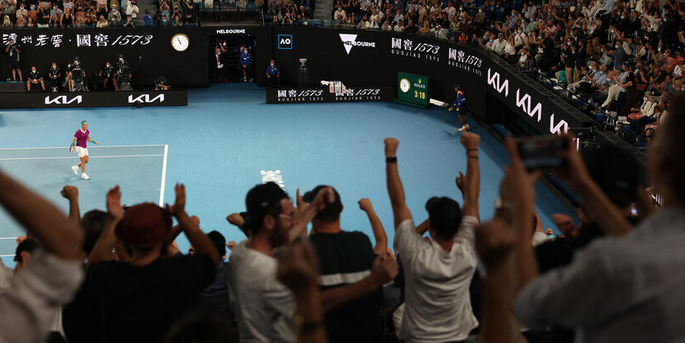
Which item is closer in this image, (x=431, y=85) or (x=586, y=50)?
(x=586, y=50)

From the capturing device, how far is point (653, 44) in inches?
816

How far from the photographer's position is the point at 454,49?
89.2 feet

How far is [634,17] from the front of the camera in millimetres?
22268

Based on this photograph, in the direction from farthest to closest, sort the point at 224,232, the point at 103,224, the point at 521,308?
the point at 224,232 > the point at 103,224 > the point at 521,308

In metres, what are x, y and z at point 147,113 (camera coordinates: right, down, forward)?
(-8.07, -2.38, 27.73)

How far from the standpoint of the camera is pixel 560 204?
1809 cm

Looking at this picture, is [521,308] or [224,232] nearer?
[521,308]

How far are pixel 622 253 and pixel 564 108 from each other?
1632cm

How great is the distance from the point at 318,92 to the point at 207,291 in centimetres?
2526

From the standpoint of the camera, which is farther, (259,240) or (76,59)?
(76,59)

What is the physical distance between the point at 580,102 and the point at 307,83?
16612mm

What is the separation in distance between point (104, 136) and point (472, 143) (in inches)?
855

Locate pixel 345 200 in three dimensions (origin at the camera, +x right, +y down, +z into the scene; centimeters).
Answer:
(7, 80, 1838)

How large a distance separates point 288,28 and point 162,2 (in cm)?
619

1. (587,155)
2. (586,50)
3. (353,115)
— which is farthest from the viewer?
(353,115)

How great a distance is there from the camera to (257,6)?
106 ft

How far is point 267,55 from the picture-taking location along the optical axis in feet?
107

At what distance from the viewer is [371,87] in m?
30.0

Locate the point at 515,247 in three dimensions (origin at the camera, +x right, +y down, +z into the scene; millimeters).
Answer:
(690, 303, 2674)

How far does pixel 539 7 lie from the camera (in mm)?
28028

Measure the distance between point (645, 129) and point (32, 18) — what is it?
26.8 metres

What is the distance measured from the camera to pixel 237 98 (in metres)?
30.7
